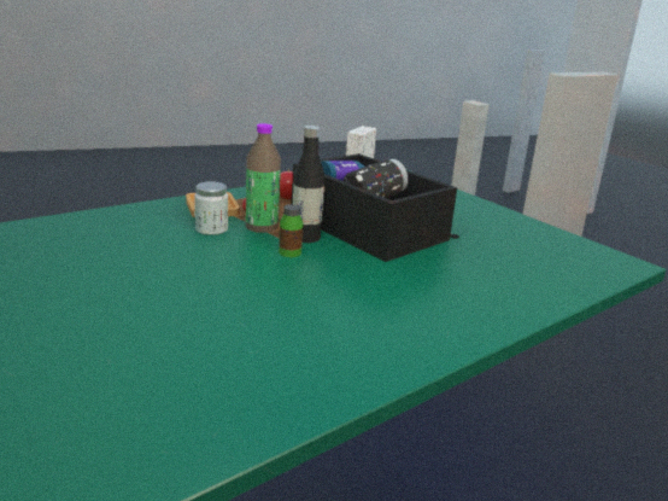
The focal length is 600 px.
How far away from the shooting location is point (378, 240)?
1.17m

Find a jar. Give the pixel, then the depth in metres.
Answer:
[211,208], 1.203 metres

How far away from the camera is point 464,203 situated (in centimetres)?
153.2

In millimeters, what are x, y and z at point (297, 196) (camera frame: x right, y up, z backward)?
(-72, 108, -1197)

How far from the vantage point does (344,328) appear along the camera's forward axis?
934mm

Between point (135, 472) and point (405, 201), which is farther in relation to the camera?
point (405, 201)

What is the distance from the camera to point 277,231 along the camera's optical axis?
1277mm

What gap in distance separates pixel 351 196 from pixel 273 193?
164mm

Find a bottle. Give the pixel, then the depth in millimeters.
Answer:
[263,182], 1220 millimeters

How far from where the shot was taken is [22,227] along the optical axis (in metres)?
1.21

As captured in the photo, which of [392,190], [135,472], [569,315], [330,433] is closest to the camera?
[135,472]

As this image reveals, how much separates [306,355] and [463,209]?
0.76 metres

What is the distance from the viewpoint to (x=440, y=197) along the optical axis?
3.989 feet

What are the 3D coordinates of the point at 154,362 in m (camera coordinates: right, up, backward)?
(-0.237, -0.148, -0.828)

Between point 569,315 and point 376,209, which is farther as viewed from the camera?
point 376,209

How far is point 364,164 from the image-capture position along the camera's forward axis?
1.42 meters

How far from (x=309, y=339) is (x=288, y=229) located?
11.66 inches

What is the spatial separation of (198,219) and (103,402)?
20.91 inches

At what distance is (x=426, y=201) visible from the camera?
1.19 meters
